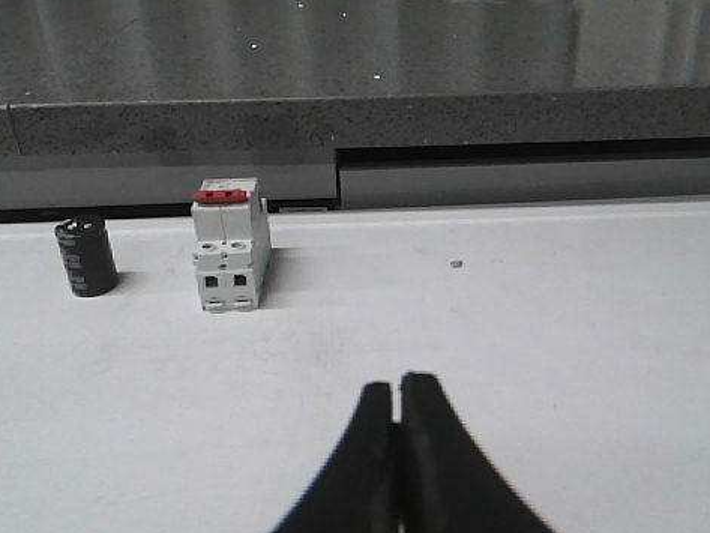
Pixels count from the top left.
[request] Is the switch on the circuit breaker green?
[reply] No, it's red.
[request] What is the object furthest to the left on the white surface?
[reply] A small black cylinder, probably a capacitor.
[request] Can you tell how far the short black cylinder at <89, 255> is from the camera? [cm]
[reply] About 48.1 cm from the camera.
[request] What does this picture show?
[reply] A dark gripper points over a white surface holding a black cylinder and a white circuit breaker with a red switch, with a speckled grey slab behind them.
